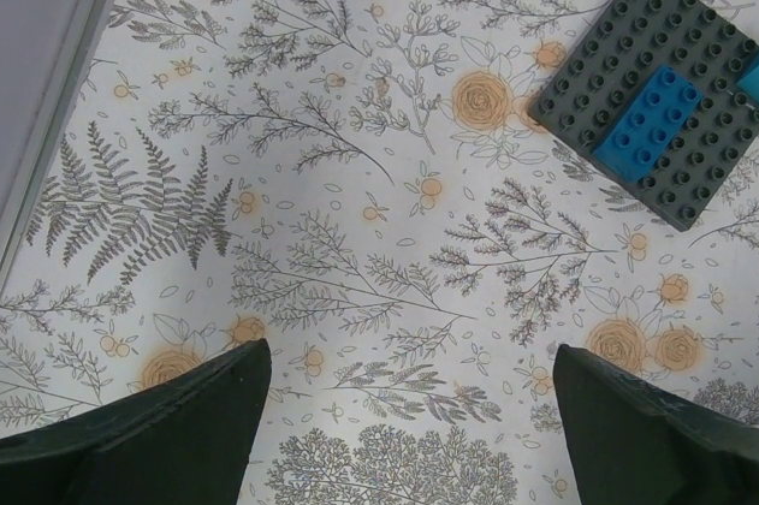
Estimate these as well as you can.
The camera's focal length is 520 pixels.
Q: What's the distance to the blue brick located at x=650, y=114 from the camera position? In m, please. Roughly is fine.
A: 0.31
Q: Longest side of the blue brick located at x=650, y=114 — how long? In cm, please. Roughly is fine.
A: 7
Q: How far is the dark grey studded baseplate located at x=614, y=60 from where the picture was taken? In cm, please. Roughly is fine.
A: 33
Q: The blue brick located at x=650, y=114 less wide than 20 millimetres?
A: nope
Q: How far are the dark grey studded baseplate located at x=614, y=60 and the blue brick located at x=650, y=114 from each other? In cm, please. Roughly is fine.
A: 5
